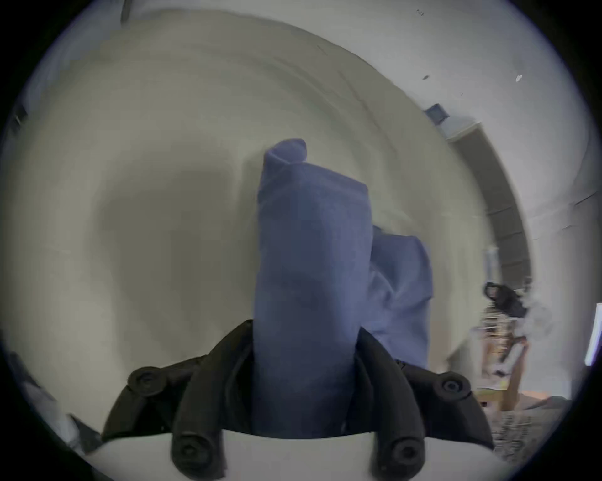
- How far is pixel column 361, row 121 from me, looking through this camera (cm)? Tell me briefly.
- Approximately 26.4cm.
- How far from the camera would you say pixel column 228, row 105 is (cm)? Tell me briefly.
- 16.0cm from the camera.
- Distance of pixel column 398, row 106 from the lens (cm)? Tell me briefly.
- Looks like 44.4cm.
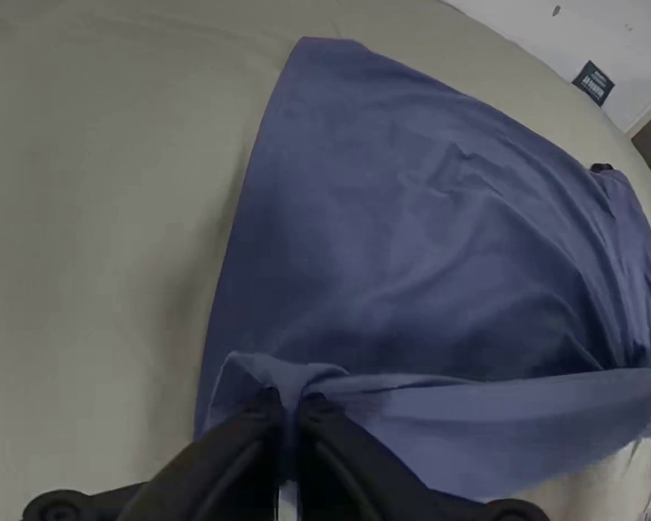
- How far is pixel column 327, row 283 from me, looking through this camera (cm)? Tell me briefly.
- Approximately 18.4cm.
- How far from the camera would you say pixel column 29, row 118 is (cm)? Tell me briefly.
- 17.1cm from the camera.
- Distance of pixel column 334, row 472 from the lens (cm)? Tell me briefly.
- Looks like 6.7cm.
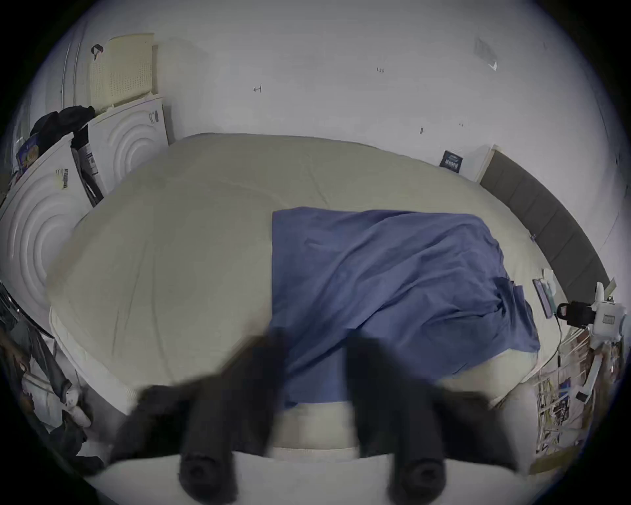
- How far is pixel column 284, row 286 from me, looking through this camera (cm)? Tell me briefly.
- Approximately 26.7cm.
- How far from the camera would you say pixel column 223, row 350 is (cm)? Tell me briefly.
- 20.2cm from the camera.
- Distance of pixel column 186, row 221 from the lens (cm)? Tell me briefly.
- Looks like 34.0cm.
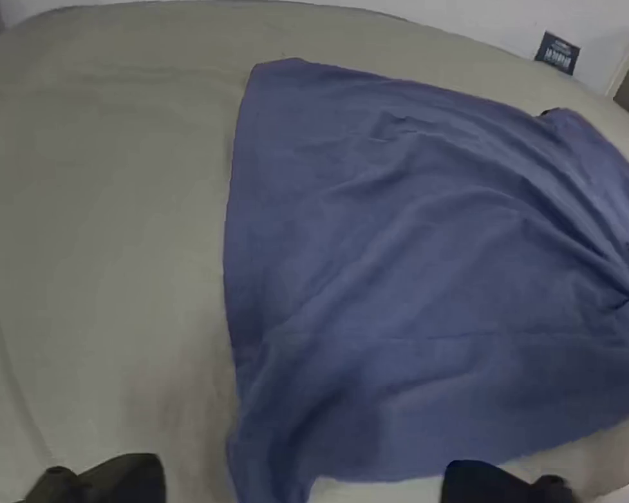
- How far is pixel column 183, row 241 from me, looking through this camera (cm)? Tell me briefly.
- Approximately 27.6cm.
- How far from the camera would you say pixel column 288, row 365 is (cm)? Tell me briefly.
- 22.2cm from the camera.
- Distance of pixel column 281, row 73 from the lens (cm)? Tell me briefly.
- Looks like 44.5cm.
